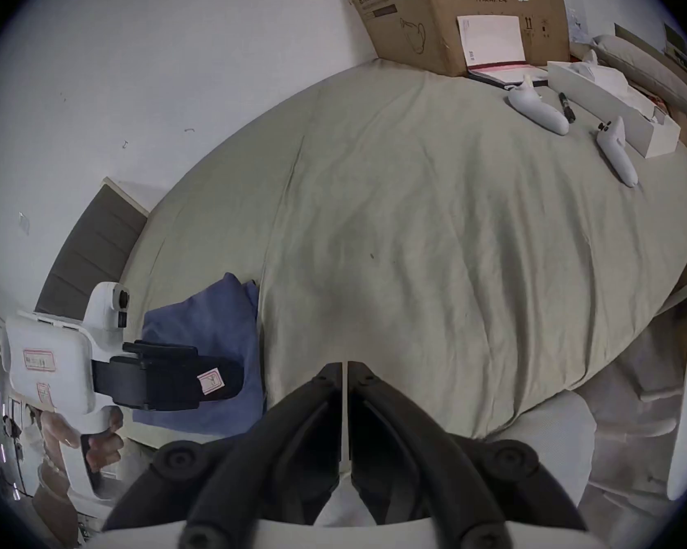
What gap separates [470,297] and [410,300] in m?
0.05

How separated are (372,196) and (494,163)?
0.527ft

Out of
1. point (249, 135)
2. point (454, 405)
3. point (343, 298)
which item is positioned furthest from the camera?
point (249, 135)

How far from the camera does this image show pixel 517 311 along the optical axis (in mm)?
149

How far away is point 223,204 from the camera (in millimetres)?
455

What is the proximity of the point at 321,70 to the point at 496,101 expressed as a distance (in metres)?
0.83

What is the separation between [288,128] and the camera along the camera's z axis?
539 millimetres

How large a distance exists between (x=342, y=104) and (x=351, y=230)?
44.1cm

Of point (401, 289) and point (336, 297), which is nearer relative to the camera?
point (401, 289)

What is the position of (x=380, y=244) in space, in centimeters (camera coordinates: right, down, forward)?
(3.8, -3.0, 23.3)

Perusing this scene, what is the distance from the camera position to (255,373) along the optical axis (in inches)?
7.95

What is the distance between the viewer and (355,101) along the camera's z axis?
0.47m

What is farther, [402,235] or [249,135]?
[249,135]

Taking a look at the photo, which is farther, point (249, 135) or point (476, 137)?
point (249, 135)

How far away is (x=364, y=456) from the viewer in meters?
0.07

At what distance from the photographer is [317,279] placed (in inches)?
9.61

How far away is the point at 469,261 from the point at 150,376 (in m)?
0.27

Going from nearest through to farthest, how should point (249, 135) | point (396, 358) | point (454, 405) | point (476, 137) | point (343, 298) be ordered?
point (454, 405) < point (396, 358) < point (343, 298) < point (476, 137) < point (249, 135)

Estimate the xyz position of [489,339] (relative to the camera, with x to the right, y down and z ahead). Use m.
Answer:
(0.112, 0.050, 0.152)

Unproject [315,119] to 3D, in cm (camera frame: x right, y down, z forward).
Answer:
(-7.1, -38.9, 49.6)

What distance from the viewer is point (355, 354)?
0.627 ft

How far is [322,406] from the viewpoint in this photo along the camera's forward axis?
71 mm

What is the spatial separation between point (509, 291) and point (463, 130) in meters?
0.25
